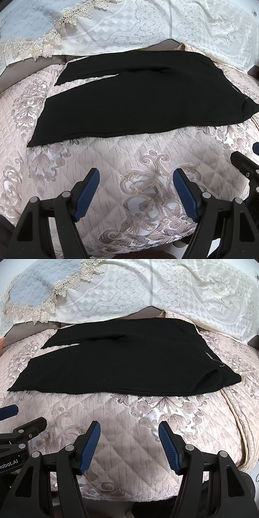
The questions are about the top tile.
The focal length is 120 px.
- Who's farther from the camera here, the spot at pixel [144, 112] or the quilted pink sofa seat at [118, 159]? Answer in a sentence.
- Between the spot at pixel [144, 112] and the quilted pink sofa seat at [118, 159], the greater distance from the camera belongs to the spot at pixel [144, 112].
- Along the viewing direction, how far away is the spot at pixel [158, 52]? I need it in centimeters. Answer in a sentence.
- The spot at pixel [158, 52] is at a depth of 39.9 cm.
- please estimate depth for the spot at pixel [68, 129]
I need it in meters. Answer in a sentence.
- Measured from the camera, the spot at pixel [68, 129] is 0.198 m away.
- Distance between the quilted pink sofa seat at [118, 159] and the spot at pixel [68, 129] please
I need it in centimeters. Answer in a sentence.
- The spot at pixel [68, 129] lies at a distance from the quilted pink sofa seat at [118, 159] of about 10.6 cm.
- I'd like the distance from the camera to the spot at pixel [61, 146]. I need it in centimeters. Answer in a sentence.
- The estimated depth of the spot at pixel [61, 146] from the camera is 18.0 cm.
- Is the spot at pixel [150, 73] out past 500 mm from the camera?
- No
